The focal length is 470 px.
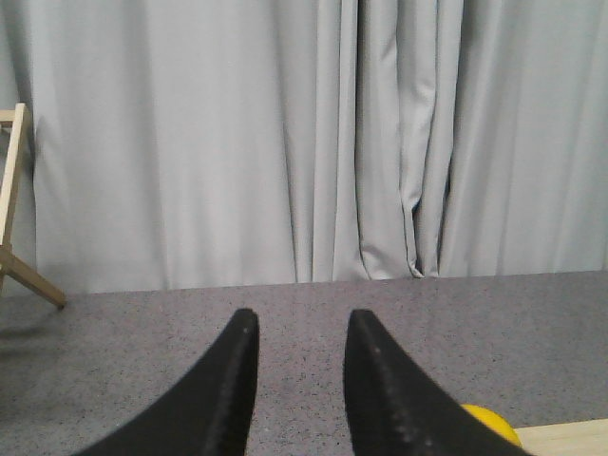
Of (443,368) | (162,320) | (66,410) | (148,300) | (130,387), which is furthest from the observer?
(148,300)

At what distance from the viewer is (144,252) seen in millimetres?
697

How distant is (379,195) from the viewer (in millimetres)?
699

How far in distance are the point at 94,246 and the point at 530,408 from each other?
58.8 cm

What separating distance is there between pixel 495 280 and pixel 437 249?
10.6 centimetres

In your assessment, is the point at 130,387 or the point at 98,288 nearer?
the point at 130,387

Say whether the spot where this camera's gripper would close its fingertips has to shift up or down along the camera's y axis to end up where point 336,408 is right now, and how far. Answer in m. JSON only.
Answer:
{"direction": "down", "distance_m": 0.174}

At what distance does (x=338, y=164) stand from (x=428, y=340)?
0.266m

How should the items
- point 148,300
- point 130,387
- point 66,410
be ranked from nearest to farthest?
1. point 66,410
2. point 130,387
3. point 148,300

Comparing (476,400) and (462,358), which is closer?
(476,400)

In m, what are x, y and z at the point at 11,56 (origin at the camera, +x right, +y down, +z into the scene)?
(-0.365, -0.190, 0.589)

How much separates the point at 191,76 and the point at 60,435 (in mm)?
447

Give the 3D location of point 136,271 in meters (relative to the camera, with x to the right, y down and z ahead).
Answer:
(-0.253, 0.093, 0.706)

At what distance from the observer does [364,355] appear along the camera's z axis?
3.52 inches

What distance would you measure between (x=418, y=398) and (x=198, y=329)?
0.581m

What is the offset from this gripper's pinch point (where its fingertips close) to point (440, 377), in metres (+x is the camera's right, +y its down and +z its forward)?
(0.155, 0.159, 0.421)

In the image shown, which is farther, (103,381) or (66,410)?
(103,381)

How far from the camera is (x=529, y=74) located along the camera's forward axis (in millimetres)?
720

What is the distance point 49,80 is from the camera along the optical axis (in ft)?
1.913

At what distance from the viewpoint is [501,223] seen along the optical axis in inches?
30.64

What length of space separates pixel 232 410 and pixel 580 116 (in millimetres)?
796

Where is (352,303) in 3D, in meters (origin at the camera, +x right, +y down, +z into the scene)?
(0.071, 0.139, 0.687)

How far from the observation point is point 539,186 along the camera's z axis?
77.0 centimetres

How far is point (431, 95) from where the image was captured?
25.73 inches

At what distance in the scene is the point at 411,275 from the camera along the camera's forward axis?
76.5cm

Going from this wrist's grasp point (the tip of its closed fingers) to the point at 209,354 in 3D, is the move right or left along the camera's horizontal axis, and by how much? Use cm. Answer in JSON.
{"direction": "left", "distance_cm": 1.7}

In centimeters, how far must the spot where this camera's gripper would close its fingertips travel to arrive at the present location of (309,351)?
48.2
